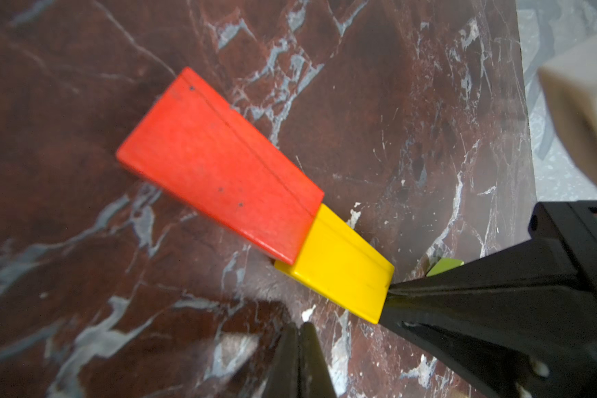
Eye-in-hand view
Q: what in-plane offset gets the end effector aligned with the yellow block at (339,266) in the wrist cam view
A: Right: 1.6 cm, then up: 2.3 cm.
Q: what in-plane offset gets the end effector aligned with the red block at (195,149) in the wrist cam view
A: Left: 2.9 cm, then up: 7.2 cm.
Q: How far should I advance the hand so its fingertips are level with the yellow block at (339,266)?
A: 1.3 cm.
